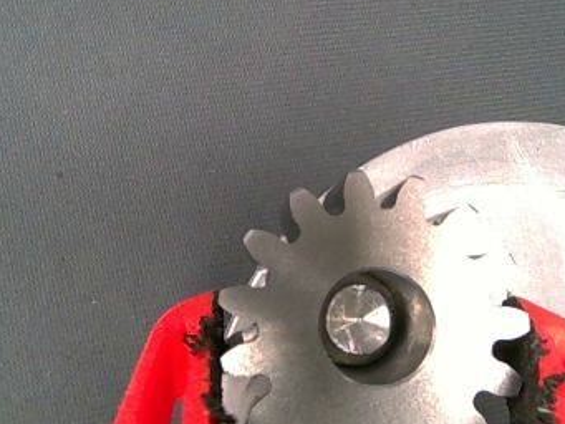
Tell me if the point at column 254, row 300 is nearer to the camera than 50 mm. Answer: no
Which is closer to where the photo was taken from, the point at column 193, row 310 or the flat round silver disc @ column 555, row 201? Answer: point at column 193, row 310
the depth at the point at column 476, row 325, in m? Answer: 0.086
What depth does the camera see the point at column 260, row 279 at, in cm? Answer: 9.4
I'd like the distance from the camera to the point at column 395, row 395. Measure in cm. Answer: 8.4
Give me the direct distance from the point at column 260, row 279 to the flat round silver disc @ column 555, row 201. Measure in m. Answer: 0.072
